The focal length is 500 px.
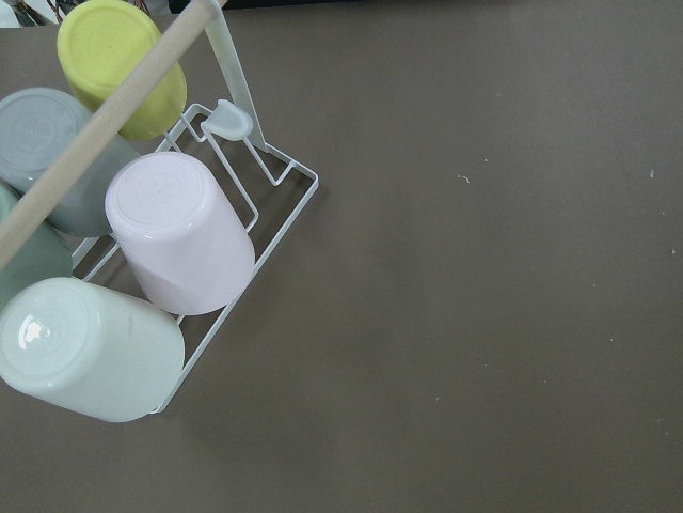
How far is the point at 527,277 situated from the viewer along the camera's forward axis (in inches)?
16.02

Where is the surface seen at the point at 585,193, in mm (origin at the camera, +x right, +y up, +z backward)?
(209, 56, -427)

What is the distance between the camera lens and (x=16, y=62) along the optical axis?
446 mm

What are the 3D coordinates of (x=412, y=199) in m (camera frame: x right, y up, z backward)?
(0.060, 0.051, -0.422)

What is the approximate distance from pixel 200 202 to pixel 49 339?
0.306 feet

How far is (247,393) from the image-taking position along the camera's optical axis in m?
0.379

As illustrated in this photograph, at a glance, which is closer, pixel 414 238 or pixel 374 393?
pixel 374 393

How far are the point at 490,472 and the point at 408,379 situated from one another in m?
0.089

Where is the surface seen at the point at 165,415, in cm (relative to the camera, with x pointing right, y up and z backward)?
(-13.3, -11.7, -37.4)

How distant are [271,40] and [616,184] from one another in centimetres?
33.4

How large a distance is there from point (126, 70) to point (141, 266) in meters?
0.111

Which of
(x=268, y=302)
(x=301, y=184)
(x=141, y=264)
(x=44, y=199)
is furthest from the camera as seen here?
(x=301, y=184)

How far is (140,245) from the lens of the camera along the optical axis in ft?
0.813

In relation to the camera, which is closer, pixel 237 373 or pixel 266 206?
pixel 237 373

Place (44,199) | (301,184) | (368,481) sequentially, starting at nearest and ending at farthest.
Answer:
(44,199) → (368,481) → (301,184)

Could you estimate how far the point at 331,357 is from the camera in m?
0.387

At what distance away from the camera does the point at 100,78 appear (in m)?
0.273

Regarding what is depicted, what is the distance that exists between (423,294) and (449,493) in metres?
0.149

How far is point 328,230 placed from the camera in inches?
16.30

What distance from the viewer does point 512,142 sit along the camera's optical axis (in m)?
0.438

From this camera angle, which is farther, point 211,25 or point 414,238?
point 414,238

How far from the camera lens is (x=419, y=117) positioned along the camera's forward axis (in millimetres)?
443

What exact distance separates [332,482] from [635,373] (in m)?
0.250
